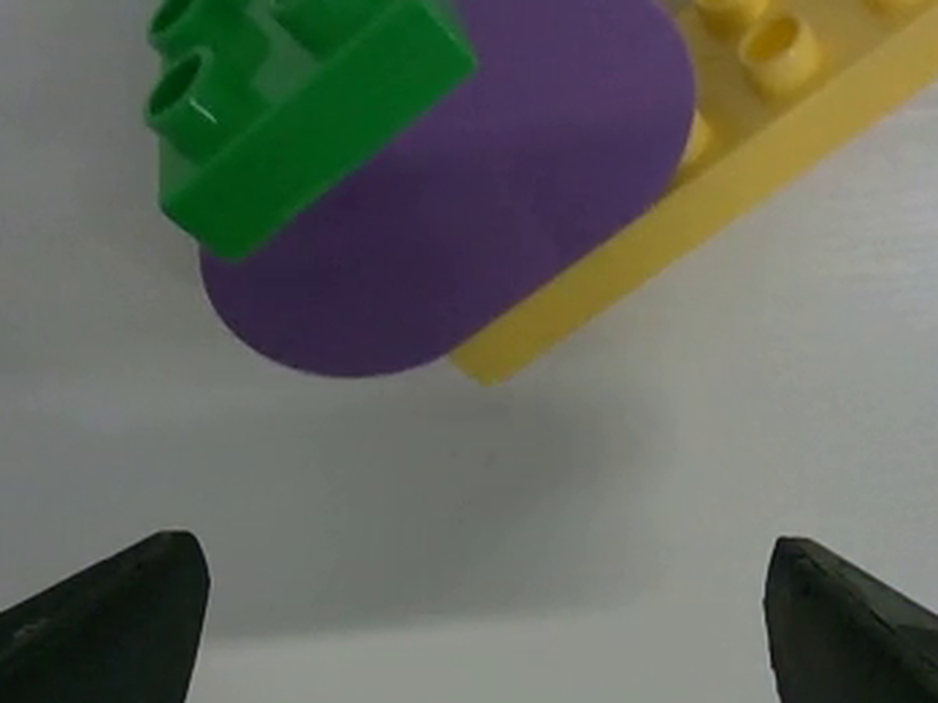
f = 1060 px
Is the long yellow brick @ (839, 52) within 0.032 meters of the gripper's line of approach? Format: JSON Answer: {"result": false}
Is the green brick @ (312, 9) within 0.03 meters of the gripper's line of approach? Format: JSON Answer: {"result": false}
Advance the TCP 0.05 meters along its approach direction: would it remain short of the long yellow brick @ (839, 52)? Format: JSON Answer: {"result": false}
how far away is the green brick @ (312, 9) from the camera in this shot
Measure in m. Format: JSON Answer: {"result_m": 0.092}
